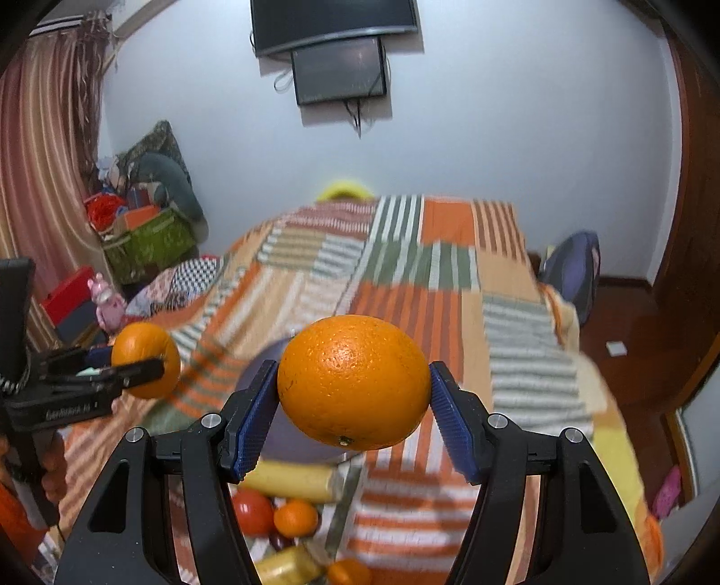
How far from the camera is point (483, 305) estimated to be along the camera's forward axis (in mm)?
392

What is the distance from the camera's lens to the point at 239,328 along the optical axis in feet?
1.316

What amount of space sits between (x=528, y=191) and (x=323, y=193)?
1.022 m

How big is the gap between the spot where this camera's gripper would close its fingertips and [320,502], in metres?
0.147

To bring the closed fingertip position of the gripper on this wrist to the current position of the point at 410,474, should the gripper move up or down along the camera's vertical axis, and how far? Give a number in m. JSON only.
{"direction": "down", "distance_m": 0.122}

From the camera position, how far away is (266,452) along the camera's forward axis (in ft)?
0.791

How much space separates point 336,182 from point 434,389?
1302mm

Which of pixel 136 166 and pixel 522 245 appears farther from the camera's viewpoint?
pixel 136 166

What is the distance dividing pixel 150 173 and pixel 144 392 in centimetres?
156.7

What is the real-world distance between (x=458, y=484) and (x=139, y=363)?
0.278 metres

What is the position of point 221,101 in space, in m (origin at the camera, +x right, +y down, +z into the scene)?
(-0.672, -1.012, 1.046)

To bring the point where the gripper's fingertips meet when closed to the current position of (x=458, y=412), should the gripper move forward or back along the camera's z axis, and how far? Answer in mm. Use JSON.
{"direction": "back", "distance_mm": 49}

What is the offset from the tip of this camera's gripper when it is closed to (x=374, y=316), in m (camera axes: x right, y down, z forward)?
(0.031, -0.011, 0.273)

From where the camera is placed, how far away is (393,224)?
0.563 meters

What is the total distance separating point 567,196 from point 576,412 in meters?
1.347

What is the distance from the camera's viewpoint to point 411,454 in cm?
22.6

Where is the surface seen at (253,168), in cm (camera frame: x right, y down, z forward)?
(-51.4, -67.2, 126.5)

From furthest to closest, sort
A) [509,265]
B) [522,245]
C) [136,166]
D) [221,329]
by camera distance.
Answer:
[136,166] → [522,245] → [509,265] → [221,329]

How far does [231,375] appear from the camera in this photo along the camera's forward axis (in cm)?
34.9

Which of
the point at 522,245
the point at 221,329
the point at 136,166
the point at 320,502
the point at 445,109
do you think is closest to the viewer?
the point at 320,502

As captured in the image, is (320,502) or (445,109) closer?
(320,502)

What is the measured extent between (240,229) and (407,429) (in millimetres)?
1612

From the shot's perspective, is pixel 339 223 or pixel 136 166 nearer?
pixel 339 223

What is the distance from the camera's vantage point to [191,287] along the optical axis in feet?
2.689

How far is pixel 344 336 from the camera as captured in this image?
101 mm

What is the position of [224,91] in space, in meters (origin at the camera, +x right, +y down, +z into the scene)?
(-0.650, -1.055, 1.010)

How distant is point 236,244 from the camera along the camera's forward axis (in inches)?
25.49
